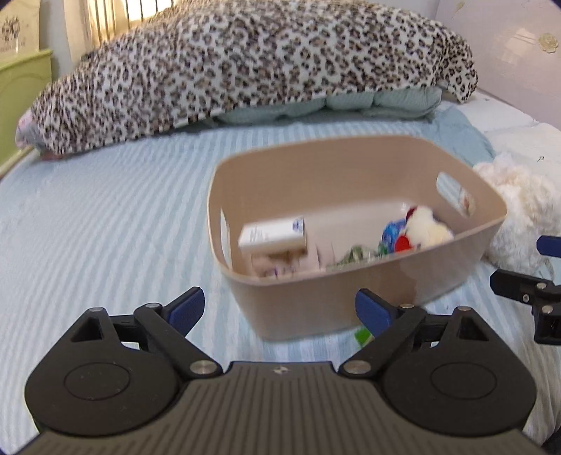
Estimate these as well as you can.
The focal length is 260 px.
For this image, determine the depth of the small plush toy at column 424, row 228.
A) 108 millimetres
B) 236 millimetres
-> B
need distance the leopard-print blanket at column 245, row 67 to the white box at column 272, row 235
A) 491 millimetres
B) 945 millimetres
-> A
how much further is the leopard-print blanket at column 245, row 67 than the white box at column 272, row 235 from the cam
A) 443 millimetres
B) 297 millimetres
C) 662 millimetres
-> B
